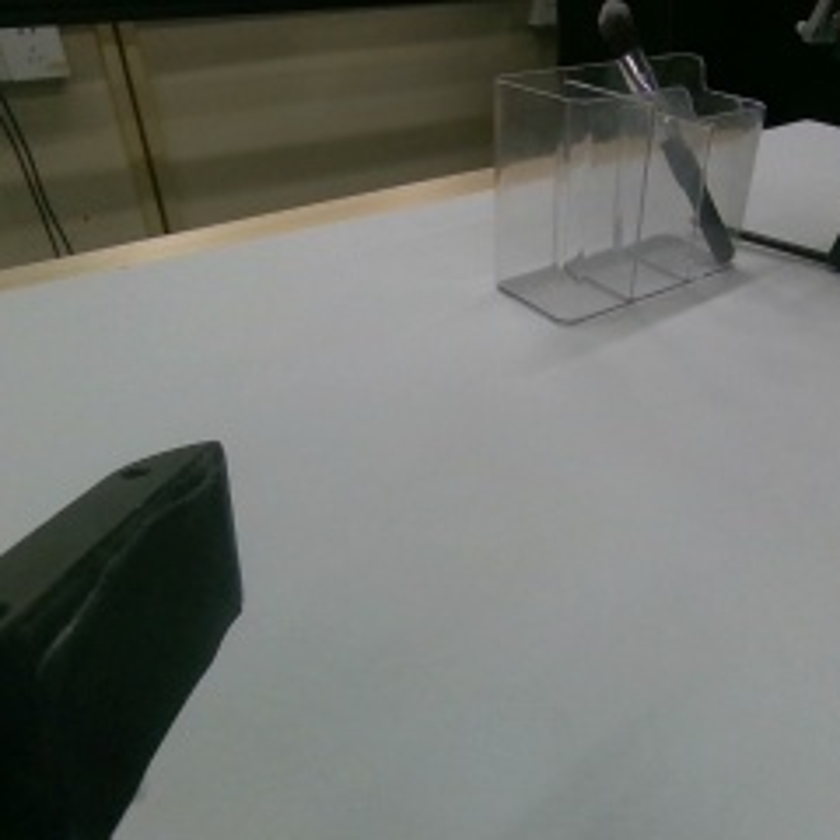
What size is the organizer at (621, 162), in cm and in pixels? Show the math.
True size ~ 9.9 cm
Edge pixels: (628, 89), (628, 302)
Apparent size = 302 - 89 = 213 px
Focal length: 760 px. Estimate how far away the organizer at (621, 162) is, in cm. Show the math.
Distance from the camera = focal length * true size / apparent size = 760 * 9.9 / 213 = 35.3 cm
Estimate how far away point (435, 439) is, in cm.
27.9
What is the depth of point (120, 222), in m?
1.370
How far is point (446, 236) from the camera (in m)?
0.444
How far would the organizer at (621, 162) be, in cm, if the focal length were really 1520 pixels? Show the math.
Distance from the camera = focal length * true size / apparent size = 1520 * 9.9 / 213 = 70.6 cm
